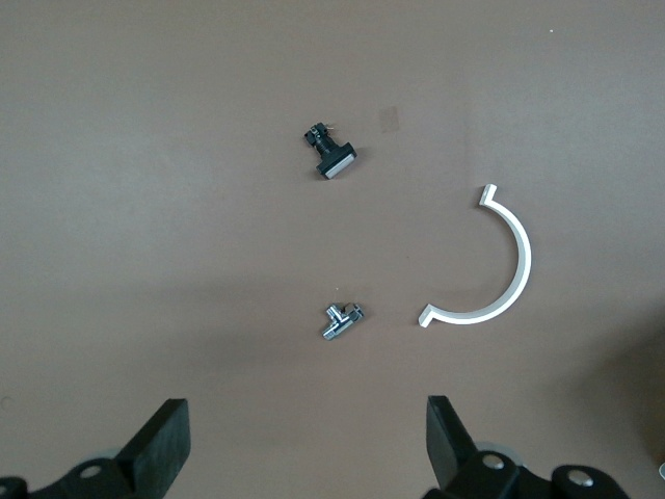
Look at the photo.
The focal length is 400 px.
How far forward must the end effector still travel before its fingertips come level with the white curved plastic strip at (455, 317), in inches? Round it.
~13 inches

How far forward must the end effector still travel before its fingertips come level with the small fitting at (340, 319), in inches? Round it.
~14 inches

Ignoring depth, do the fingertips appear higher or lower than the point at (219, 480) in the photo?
higher

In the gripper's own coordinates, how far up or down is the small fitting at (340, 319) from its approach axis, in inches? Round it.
down: 2 inches

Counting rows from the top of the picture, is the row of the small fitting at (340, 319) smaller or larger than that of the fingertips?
smaller

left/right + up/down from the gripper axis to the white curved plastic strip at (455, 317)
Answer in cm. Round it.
right: 16 centimetres / down: 5 centimetres

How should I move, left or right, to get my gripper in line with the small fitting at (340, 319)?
right

